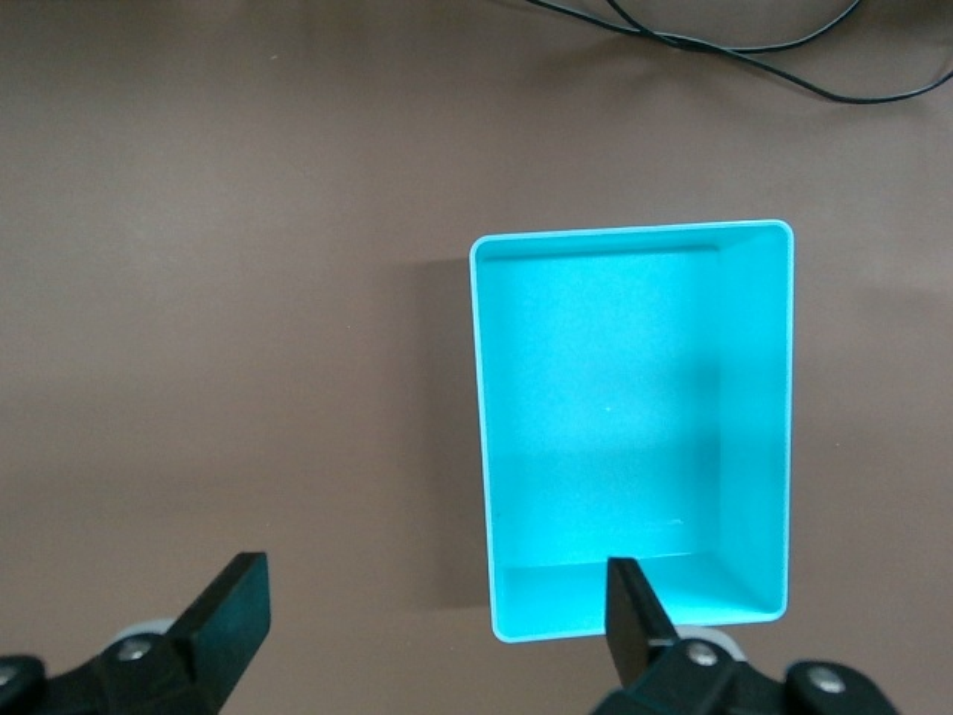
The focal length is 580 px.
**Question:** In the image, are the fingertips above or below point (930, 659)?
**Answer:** In the image, the fingertips are above point (930, 659).

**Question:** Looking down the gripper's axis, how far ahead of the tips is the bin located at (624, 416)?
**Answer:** About 376 mm.

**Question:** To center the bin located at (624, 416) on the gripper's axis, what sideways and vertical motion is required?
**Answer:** It's 150 mm to the right and 37 mm down.

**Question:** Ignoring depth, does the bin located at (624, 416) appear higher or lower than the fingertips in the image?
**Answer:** The bin located at (624, 416) is higher in the image.

